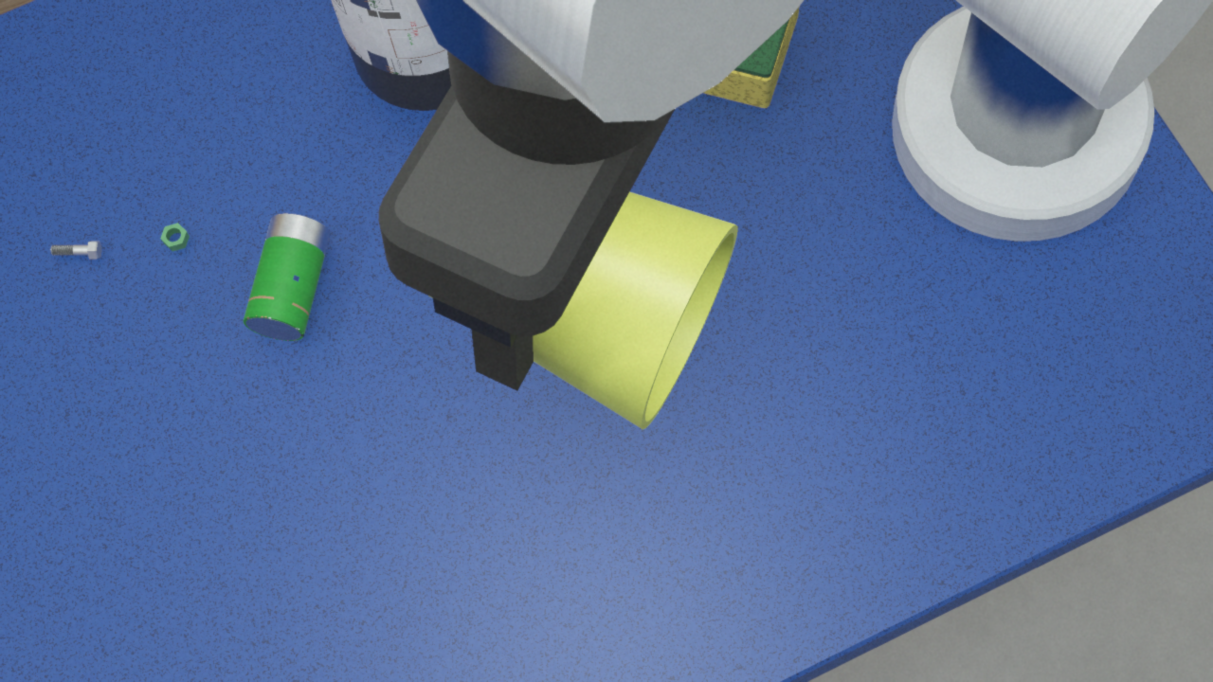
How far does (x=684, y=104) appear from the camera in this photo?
1.019 m

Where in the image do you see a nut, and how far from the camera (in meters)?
[171,231], 1.003 meters

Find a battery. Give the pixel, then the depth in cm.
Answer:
(286,278), 95.7 cm

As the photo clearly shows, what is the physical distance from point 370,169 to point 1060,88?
1.247 ft

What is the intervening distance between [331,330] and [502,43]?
1.889 feet

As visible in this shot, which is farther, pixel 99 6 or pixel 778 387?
pixel 99 6

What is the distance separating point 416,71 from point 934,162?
0.284 meters

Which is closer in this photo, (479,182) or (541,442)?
(479,182)

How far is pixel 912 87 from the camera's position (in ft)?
3.200

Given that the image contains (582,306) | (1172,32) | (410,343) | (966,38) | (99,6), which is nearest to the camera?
(582,306)

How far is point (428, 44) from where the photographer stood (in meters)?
0.962

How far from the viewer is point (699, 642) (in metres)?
0.906

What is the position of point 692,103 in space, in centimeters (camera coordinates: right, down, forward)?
(4.8, -13.4, 101.9)

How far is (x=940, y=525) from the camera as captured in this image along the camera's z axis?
92.2 cm

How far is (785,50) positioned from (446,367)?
0.857 feet

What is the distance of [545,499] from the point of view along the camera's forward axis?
93.8 cm

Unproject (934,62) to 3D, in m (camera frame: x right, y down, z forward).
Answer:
(0.178, -0.151, 0.980)

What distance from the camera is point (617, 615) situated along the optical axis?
2.998 ft

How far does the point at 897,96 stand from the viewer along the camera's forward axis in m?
0.978
